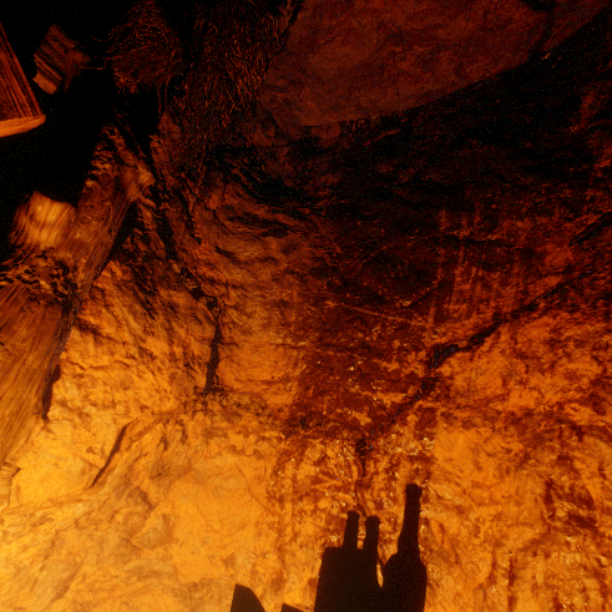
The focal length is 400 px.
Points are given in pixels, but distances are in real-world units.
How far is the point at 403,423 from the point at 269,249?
147 cm

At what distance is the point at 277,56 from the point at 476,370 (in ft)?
8.04

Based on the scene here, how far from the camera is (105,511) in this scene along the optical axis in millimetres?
2163

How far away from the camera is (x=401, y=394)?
2.19 m

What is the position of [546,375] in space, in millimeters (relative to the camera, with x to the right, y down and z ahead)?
(1027, 299, 1691)

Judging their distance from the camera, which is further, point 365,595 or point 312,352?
point 312,352

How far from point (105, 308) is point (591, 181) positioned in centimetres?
256

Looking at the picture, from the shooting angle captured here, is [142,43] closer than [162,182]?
Yes

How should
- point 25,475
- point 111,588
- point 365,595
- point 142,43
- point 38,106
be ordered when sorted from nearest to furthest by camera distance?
point 38,106
point 142,43
point 25,475
point 365,595
point 111,588

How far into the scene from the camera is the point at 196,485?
2.41 meters

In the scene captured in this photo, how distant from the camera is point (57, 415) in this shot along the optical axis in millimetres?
1866

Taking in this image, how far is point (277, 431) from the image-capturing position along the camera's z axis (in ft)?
7.93

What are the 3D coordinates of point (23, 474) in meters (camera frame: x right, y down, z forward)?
(-1.29, 0.77, 1.83)

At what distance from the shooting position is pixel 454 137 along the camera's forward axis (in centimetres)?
263

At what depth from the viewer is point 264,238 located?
9.39 ft

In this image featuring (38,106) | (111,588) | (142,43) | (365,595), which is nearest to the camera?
(38,106)

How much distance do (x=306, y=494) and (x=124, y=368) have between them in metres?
1.20

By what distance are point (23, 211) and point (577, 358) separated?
6.81 ft

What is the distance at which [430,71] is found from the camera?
2.65 metres

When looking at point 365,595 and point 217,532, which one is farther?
point 217,532

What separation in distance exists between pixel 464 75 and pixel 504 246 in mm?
1250

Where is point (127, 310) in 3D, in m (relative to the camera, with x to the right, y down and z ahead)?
(-0.95, 0.03, 2.14)

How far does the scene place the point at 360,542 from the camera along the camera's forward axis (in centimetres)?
203
